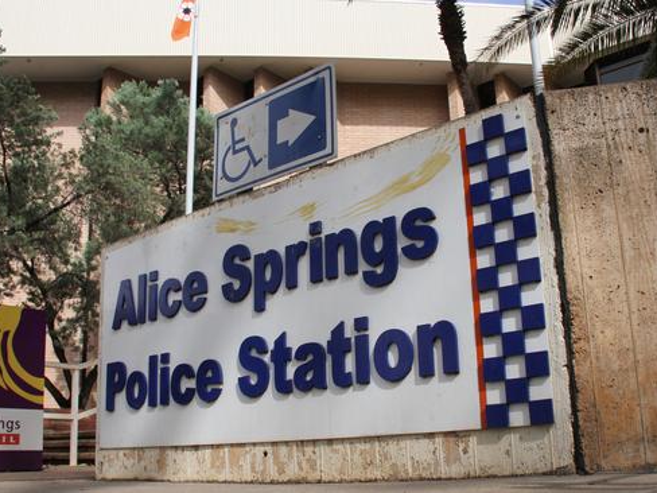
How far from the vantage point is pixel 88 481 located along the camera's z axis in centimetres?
811

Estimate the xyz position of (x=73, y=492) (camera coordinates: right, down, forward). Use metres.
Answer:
(-2.01, 1.94, 6.38)

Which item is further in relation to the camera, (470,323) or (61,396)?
(61,396)

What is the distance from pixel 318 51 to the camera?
99.2ft

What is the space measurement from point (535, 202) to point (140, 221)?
52.1 feet

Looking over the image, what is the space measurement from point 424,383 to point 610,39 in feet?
26.9

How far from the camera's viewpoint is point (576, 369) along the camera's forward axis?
532 centimetres

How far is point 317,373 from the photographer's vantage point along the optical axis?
22.2 ft

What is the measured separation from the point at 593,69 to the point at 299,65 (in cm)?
1261

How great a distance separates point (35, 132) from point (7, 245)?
330cm

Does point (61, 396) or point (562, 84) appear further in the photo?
point (562, 84)

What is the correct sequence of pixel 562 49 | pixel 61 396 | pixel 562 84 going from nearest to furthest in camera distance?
pixel 562 49
pixel 61 396
pixel 562 84

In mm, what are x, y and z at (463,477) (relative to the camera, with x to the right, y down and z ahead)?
(957, 1633, 5669)

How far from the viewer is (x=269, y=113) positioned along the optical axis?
886 centimetres

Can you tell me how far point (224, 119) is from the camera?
30.9 ft

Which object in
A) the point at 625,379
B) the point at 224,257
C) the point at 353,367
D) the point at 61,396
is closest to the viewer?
the point at 625,379

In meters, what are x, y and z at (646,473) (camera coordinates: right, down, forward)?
(1.97, 1.40, 4.93)

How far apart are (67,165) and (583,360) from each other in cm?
1776

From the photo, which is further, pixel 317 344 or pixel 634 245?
pixel 317 344

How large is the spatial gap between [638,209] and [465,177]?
1299mm

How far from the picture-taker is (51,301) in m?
20.5

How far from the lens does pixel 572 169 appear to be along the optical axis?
5.70 metres

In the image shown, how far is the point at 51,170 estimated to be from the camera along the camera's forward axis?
2021 centimetres
